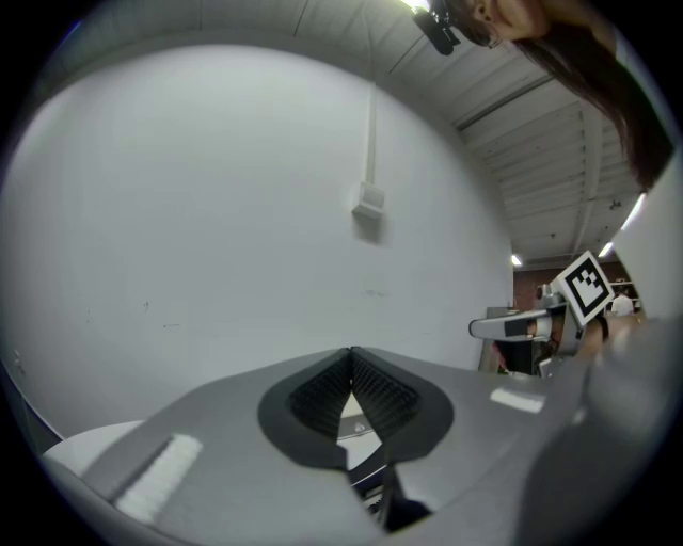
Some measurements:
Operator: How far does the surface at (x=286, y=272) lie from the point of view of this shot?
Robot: 36.3 centimetres
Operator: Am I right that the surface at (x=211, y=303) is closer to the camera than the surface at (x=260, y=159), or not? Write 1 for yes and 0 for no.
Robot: 1
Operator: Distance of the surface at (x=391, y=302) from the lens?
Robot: 48.1 centimetres
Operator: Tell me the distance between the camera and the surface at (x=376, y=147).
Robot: 50.7 centimetres
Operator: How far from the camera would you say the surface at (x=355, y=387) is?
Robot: 9.8 centimetres
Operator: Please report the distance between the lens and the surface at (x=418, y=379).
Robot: 6.4 centimetres
